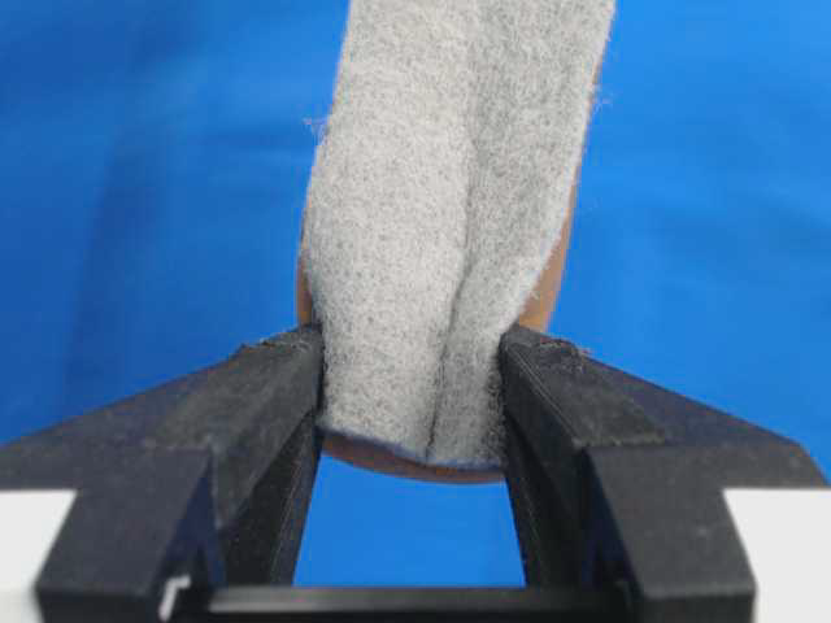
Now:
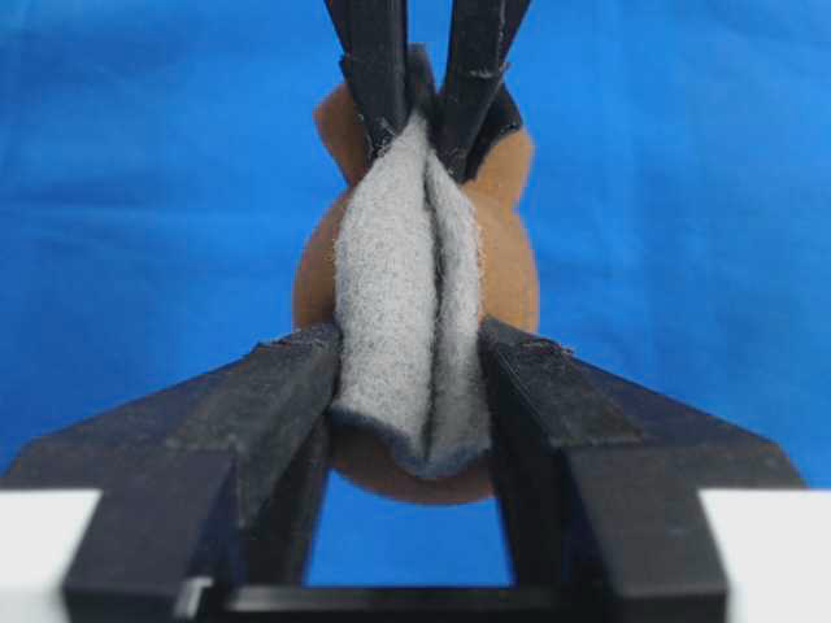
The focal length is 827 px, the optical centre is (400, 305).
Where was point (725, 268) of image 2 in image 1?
out of view
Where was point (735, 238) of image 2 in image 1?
out of view
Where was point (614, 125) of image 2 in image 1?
out of view
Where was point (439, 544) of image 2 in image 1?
hidden
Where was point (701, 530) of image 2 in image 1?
on the gripper
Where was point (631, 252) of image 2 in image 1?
out of view
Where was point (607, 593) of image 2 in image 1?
on the gripper
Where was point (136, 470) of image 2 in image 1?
on the gripper
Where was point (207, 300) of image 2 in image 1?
hidden
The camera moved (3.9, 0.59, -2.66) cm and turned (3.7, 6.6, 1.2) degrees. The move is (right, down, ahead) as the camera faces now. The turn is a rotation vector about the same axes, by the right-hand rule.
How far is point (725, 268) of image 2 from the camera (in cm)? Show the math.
Same point in image 1: out of view, so can't triangulate
Depth by eye ≈ 34.5 cm
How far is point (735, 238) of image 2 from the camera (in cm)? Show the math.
Same point in image 1: out of view, so can't triangulate
Depth by eye ≈ 35.0 cm
